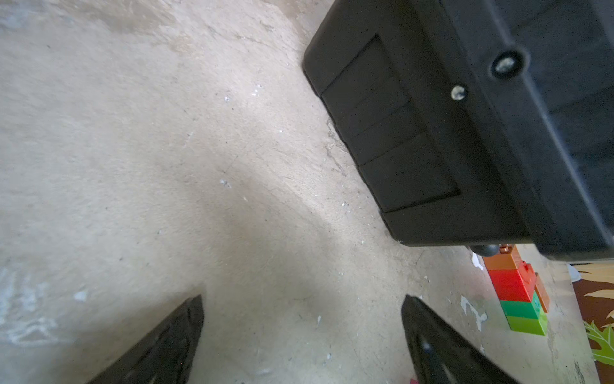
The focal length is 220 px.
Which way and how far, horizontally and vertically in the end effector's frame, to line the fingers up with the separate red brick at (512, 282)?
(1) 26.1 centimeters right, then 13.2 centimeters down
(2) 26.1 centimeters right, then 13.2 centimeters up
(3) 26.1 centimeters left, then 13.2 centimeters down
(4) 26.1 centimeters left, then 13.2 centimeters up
1
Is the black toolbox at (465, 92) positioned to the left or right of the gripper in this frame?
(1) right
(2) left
1
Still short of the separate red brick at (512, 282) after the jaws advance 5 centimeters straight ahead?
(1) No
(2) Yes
2
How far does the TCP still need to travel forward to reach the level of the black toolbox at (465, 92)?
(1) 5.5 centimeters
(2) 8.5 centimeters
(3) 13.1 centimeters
1
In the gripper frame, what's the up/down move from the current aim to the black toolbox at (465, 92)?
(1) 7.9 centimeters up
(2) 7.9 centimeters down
1
